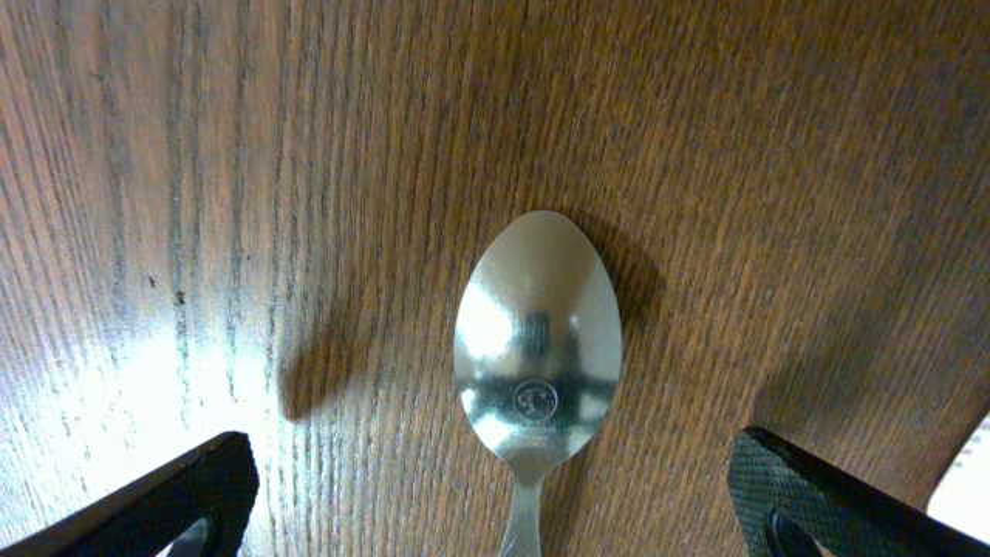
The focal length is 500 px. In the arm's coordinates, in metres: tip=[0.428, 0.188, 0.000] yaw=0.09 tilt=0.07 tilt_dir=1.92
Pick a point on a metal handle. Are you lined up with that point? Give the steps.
Metal handle: pixel (528, 502)
Where the gripper would land: (492, 426)
Error right in the picture ≈ 0.007 m
Error up in the picture ≈ -0.004 m
Picture right, in the arm's axes = (cos(yaw), sin(yaw)) = (cos(0.09), sin(0.09)) = (0.996, 0.090)
Picture up, in the arm's axes = (-sin(yaw), cos(yaw)) = (-0.090, 0.996)
Move = error right × picture right + error up × picture up = 0.007 × (0.996, 0.090) + (-0.004) × (-0.090, 0.996) = (0.007, -0.003) m
Goal = tip + move = (0.428, 0.188) + (0.007, -0.003) = (0.435, 0.185) m
Length of the move = √(0.007² + (-0.003)²) = 0.008 m
Lined up (within 0.02 m)? 0.008 < 0.02, so yes
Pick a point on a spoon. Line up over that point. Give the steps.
Spoon: pixel (537, 330)
Where the gripper would land: (492, 426)
Error right in the picture ≈ 0.008 m
Error up in the picture ≈ 0.028 m
Picture right, in the arm's axes = (cos(yaw), sin(yaw)) = (cos(0.09), sin(0.09)) = (0.996, 0.090)
Picture up, in the arm's axes = (-sin(yaw), cos(yaw)) = (-0.090, 0.996)
Move = error right × picture right + error up × picture up = 0.008 × (0.996, 0.090) + 0.028 × (-0.090, 0.996) = (0.005, 0.029) m
Goal = tip + move = (0.428, 0.188) + (0.005, 0.029) = (0.433, 0.217) m
Length of the move = √(0.005² + 0.029²) = 0.029 m
Lined up to begin with (within 0.02 m)? 0.029 ≥ 0.02, so no
